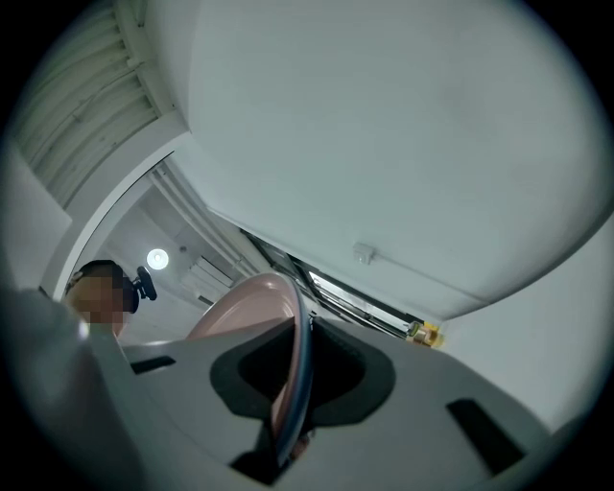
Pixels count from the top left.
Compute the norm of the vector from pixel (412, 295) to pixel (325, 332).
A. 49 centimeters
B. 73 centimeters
B
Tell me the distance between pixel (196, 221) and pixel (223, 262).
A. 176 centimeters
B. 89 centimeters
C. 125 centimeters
A
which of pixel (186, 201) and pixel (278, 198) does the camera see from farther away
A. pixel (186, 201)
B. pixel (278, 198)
A
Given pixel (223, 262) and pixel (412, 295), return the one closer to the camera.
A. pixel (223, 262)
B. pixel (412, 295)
B
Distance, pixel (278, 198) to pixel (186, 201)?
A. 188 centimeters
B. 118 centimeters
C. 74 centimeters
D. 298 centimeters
D
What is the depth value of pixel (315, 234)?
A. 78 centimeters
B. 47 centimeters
A
